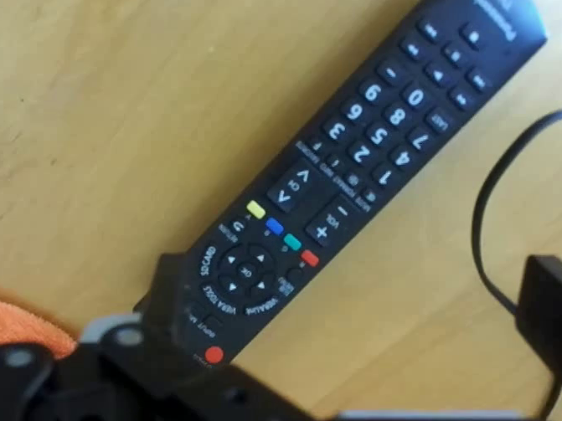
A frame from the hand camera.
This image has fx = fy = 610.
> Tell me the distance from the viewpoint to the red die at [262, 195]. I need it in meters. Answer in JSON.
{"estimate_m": null}
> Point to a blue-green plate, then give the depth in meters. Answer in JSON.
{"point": null, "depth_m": null}
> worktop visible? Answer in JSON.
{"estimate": true}
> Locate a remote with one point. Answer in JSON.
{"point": [339, 155]}
